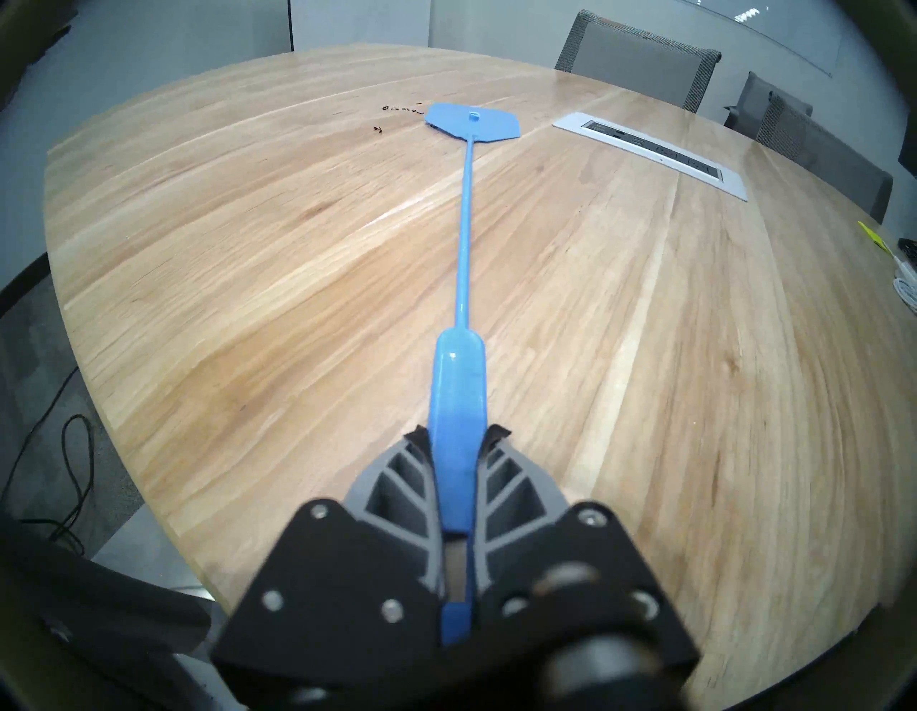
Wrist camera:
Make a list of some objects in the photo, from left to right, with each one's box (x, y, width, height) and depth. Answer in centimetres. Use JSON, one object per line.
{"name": "gray mesh chair", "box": [555, 10, 166, 103], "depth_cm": 80.9}
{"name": "gray mesh chair", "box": [724, 71, 89, 68], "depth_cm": 159.5}

